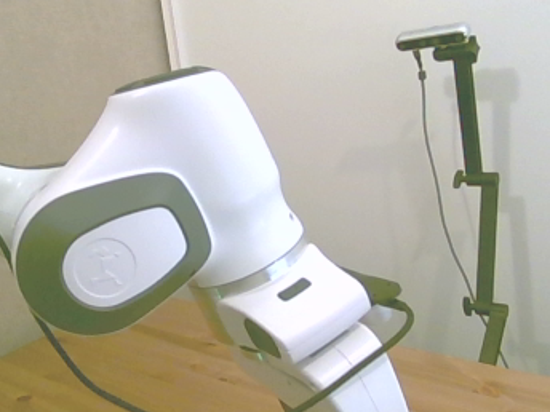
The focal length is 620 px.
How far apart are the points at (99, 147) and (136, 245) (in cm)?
6.3
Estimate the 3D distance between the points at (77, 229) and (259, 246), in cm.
11.3
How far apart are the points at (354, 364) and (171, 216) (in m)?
0.134
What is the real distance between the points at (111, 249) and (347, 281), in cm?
14.2
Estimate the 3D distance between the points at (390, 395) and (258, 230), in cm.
12.4
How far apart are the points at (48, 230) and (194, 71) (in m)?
0.125
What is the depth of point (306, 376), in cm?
35.9
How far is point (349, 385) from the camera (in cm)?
35.3
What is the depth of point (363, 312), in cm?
36.3
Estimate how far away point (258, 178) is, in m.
0.377
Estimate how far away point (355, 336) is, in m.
0.365
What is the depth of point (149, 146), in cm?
35.6
